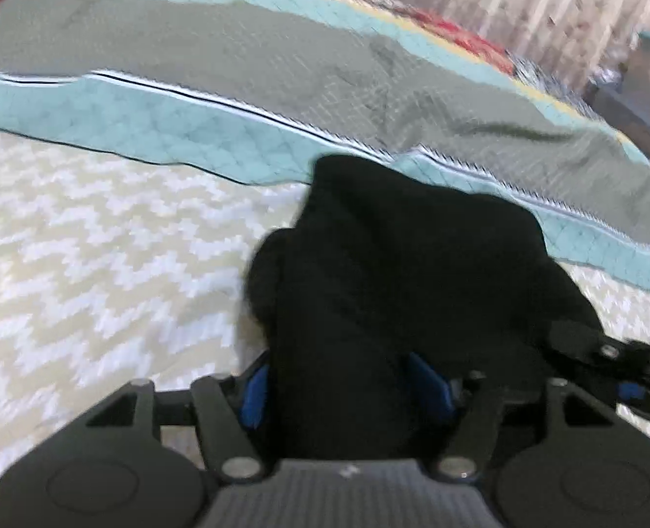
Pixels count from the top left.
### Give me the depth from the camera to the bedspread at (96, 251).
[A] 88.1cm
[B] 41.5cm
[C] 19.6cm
[C] 19.6cm

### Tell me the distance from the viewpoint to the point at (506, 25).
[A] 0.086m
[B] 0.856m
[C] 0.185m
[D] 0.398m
[B] 0.856m

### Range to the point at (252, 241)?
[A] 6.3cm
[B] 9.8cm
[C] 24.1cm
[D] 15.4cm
[C] 24.1cm

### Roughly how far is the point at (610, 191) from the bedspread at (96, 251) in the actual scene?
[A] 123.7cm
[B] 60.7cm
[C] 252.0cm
[B] 60.7cm

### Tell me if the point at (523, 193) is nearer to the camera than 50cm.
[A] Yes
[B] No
[A] Yes

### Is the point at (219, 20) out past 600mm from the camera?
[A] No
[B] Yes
[A] No

